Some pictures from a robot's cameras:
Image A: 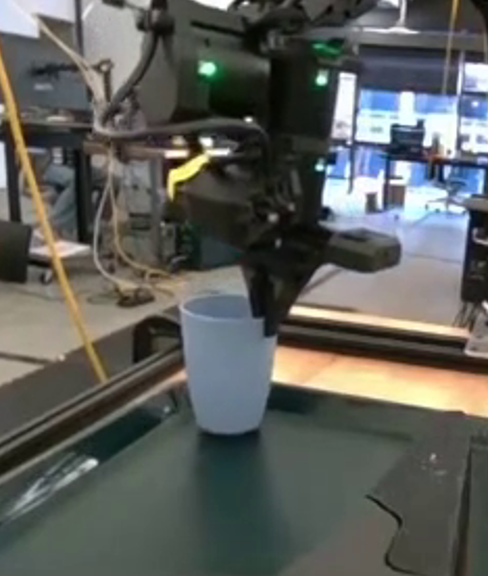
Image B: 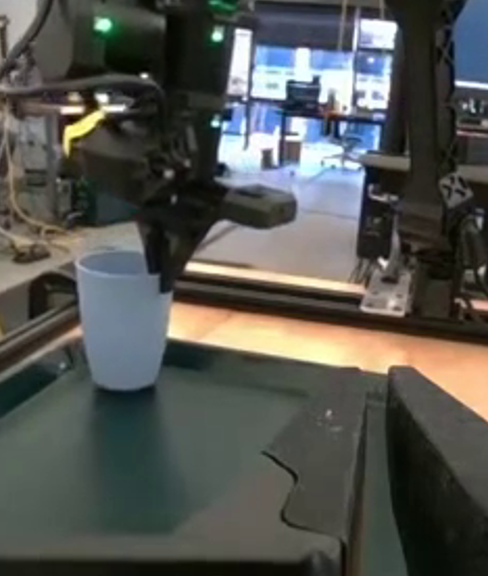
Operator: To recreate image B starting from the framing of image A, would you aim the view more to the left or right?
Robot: right
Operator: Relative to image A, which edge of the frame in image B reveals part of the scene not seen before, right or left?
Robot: right
